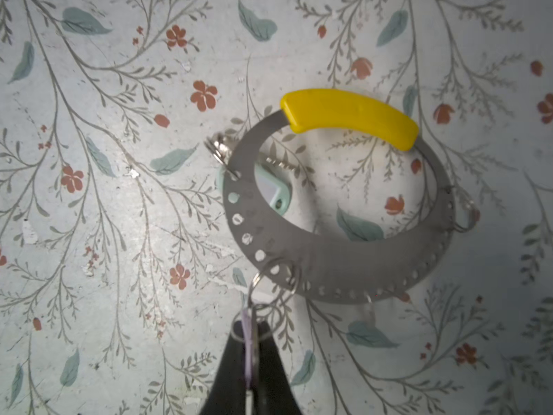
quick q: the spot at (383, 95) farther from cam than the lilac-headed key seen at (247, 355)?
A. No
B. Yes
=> B
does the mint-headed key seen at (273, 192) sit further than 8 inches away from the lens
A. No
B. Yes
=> A
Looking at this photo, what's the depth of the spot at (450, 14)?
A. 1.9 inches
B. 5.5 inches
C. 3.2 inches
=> B
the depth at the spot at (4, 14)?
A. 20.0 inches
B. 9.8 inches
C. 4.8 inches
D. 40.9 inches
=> C
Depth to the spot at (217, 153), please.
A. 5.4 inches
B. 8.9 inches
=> A
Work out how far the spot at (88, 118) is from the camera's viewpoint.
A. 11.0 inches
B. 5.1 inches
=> B
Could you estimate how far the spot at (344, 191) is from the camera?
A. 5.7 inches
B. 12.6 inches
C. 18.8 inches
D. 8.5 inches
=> A
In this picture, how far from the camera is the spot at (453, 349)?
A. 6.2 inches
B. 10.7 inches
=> A
